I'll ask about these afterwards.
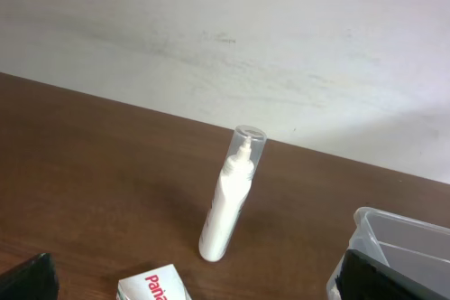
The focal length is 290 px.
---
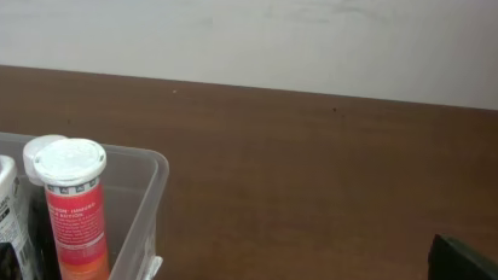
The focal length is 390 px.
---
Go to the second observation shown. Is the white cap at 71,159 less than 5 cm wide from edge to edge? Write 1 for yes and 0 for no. 1
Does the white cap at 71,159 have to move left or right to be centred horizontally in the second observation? right
